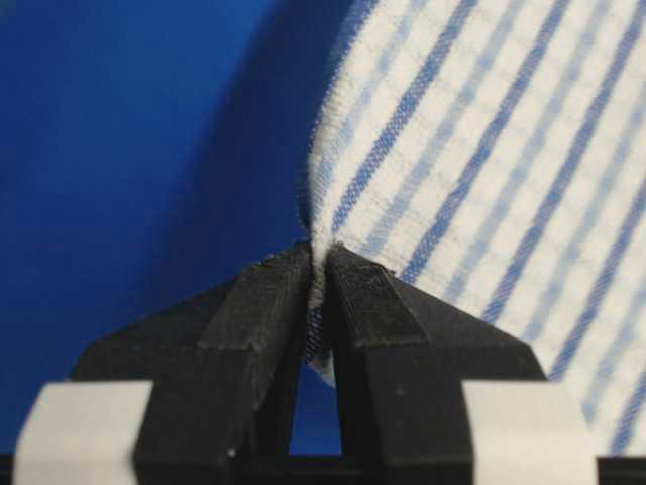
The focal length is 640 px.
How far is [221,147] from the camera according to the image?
214mm

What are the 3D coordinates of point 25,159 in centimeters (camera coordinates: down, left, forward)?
(-2.6, 9.4, 21.1)

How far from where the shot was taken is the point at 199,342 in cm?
9.7

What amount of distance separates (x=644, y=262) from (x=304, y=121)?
4.88 inches

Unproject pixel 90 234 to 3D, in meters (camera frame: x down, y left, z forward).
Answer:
(-0.001, 0.071, 0.206)

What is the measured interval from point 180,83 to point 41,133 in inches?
1.93

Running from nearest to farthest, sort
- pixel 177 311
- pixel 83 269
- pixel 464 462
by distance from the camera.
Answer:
pixel 464 462
pixel 177 311
pixel 83 269

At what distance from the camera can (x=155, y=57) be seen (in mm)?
225

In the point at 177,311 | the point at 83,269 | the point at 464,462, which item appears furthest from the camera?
the point at 83,269

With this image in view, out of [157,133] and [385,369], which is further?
[157,133]

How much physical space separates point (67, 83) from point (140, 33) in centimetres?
3.1

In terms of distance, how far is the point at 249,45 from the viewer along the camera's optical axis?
22.4 cm

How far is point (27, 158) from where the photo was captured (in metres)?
0.211

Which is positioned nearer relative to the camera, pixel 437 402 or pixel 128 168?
pixel 437 402

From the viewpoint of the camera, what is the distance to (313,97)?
0.217 m

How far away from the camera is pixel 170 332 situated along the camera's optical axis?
101 millimetres

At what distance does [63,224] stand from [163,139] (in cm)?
4.3

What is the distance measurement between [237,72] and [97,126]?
5.1 centimetres

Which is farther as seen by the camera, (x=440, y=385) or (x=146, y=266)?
(x=146, y=266)

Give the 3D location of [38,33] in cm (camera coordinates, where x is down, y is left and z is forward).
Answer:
(-7.0, 9.4, 21.9)

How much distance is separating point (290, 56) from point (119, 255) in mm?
88

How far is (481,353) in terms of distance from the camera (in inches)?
3.64

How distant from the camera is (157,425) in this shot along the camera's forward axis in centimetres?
7.7
